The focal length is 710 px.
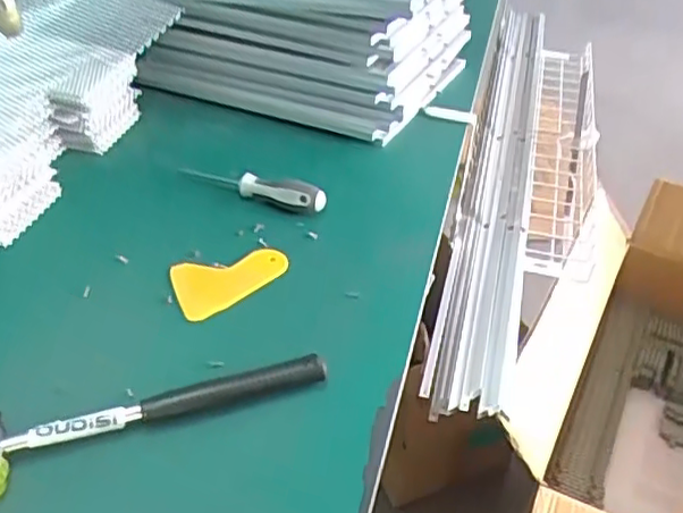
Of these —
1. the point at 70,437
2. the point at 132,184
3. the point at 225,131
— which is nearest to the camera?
the point at 70,437

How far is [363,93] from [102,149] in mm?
286

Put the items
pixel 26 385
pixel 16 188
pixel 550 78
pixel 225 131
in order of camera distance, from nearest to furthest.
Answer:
pixel 26 385
pixel 16 188
pixel 225 131
pixel 550 78

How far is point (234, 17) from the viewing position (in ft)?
2.394

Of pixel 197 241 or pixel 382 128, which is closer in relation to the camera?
pixel 197 241

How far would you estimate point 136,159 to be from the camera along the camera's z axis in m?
0.769

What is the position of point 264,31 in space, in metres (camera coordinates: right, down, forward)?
(-0.081, -0.238, 0.746)

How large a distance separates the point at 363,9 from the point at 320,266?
0.840 ft

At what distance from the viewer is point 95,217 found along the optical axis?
2.192 ft

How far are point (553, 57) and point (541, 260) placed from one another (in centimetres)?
71.1

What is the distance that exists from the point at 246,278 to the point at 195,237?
0.082m

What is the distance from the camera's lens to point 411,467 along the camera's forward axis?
1.243 metres

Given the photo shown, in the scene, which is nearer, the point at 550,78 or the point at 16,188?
the point at 16,188

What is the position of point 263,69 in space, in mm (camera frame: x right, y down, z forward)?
(-86, -206, 781)

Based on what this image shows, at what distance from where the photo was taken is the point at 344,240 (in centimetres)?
68.8

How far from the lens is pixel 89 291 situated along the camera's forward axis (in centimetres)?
59.2

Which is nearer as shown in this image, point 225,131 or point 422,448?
point 225,131

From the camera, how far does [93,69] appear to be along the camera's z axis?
73.5 cm

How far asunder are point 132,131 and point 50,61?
10.9 cm

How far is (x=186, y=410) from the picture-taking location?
49.6 centimetres

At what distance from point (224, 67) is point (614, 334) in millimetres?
853

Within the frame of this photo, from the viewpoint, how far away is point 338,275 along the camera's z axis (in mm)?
663

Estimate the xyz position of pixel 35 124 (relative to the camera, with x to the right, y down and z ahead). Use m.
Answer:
(-0.304, -0.131, 0.702)
